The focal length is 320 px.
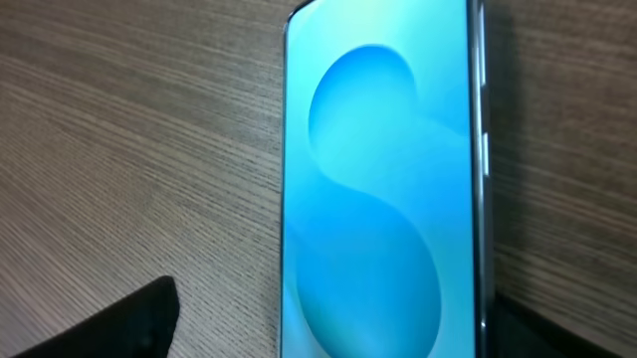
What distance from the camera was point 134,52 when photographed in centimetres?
16.7

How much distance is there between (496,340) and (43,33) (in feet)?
0.902

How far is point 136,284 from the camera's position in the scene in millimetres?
153

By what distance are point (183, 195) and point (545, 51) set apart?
15.2 centimetres

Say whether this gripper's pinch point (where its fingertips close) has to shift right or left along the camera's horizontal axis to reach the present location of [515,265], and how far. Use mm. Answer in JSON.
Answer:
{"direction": "right", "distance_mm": 63}

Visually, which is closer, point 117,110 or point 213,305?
point 213,305

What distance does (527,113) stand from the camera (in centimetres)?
10.5

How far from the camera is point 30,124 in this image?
19.2 cm

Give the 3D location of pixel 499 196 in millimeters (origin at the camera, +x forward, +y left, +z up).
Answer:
(105, -59, -5)

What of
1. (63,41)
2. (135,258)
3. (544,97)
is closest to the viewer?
(544,97)

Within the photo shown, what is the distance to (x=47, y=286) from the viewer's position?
6.85 inches

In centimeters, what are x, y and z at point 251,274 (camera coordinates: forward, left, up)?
(13.3, 2.8, -3.9)

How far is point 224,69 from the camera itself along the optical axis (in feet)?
0.482

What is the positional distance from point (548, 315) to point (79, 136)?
22.7 cm

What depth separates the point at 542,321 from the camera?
0.067 m

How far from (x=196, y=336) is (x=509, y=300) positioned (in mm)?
124

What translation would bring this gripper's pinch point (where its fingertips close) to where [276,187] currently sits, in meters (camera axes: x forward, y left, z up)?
(0.038, 0.017, 0.031)

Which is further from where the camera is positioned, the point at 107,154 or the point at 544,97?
the point at 107,154

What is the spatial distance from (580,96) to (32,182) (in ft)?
0.870

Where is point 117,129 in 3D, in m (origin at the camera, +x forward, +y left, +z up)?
(0.167, 0.105, 0.026)

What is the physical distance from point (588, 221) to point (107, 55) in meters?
0.226

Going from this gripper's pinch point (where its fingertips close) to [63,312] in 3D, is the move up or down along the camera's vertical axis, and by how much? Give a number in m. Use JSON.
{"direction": "down", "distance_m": 0.036}

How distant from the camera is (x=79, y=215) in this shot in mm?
171

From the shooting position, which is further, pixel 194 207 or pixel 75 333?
pixel 194 207

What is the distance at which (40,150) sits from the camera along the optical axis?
0.612 ft

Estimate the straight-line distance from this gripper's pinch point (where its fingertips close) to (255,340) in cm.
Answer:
5.3

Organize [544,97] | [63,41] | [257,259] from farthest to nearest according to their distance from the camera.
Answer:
[63,41] > [257,259] > [544,97]
